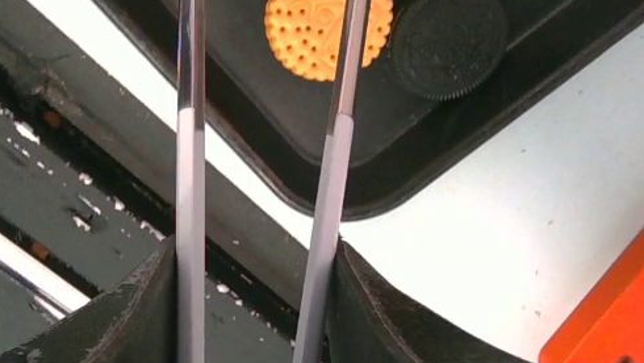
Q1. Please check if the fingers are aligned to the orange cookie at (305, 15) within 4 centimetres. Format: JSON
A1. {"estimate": true}

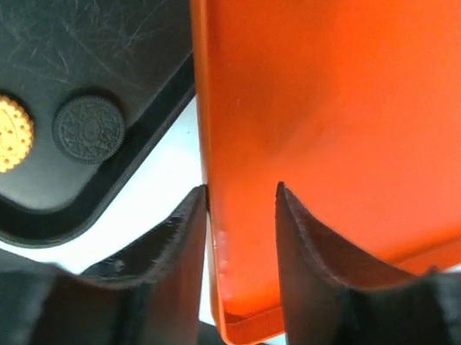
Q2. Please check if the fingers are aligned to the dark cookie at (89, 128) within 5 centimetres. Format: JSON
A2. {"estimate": false}

